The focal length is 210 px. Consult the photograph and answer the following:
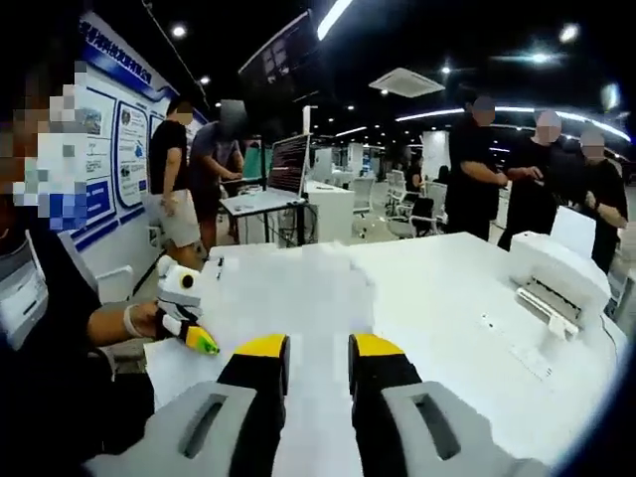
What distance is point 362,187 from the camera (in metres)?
2.785

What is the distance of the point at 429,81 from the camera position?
203.8cm

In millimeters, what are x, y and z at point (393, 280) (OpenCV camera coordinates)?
(192, 100, 506)

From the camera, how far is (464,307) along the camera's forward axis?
377 millimetres

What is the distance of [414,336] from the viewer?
32.1 cm

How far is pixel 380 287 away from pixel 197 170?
5.960ft

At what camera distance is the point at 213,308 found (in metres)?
0.386

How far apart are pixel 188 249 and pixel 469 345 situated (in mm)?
1766

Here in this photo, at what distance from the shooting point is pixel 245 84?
0.785 metres

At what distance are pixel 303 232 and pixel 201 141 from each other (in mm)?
1345

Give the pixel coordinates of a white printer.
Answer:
(556,276)

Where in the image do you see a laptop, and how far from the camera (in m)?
(288, 164), 0.793 m

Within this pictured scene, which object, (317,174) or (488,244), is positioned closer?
(488,244)

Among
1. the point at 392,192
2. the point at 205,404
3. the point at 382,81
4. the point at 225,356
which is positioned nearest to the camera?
the point at 205,404

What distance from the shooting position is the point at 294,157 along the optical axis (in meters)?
0.751

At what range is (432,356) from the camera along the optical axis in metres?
0.270

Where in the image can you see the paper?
(298,297)

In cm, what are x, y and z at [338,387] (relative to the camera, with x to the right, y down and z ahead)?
(2.8, 19.9, 23.6)

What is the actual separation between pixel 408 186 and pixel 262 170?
2571 mm

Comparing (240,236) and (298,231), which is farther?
(240,236)
